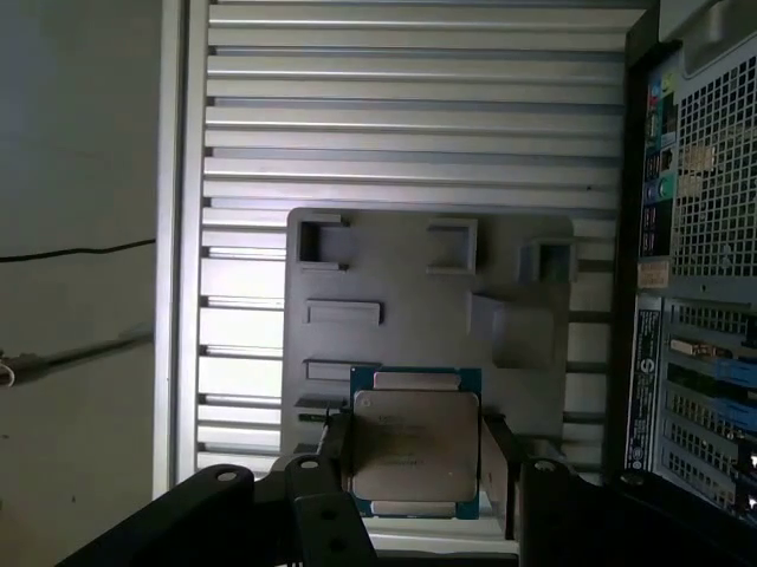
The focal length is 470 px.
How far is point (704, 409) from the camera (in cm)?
28.4
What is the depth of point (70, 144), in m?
1.224
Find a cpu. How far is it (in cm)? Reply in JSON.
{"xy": [414, 443], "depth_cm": 15.7}
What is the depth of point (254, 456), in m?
0.377
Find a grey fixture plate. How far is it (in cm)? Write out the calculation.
Pixel: (438, 320)
Endpoints: (284, 330), (565, 336)
Apparent span = √((565 - 284)² + (336 - 330)²) = 281 px
Physical span ≈ 21.6 cm
Depth = focal length × physical span / apparent span = 470 × 21.6 / 281 = 36.1 cm
